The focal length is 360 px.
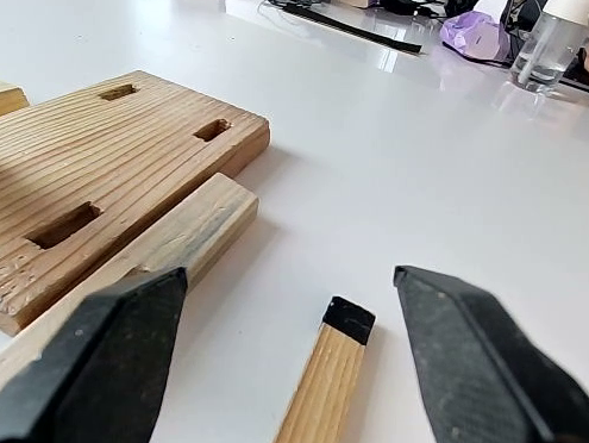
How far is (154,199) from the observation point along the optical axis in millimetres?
185

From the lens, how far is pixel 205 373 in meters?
0.140

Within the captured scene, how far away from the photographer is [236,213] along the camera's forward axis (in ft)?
0.634

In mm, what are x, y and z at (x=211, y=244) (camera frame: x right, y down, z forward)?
(-39, 11, 172)

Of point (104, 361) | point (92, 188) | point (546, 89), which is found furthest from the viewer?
point (546, 89)

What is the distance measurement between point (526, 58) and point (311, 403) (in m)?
0.712

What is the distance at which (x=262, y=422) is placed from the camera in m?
0.129

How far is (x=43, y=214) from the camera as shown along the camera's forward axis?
0.163 metres

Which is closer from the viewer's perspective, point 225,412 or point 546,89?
point 225,412

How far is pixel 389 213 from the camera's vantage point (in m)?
0.247

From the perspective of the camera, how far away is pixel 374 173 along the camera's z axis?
0.942 feet

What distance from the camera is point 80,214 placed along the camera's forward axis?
0.173 metres

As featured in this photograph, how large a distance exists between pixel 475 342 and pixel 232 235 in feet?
0.481

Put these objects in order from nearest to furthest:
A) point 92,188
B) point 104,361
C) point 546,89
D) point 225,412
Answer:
point 104,361 < point 225,412 < point 92,188 < point 546,89

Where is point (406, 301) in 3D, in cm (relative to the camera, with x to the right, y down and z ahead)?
(2.9, 2.1, 9.1)

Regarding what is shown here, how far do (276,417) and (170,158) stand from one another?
0.152m

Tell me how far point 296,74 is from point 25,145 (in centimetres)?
29.8

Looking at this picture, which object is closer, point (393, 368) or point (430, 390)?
point (430, 390)

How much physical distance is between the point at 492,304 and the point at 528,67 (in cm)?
69.7

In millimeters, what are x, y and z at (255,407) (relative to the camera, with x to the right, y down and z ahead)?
(-15, 71, 132)

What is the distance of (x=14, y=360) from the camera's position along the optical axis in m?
0.110

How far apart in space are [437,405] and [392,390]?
0.265 ft

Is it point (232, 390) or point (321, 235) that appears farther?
point (321, 235)
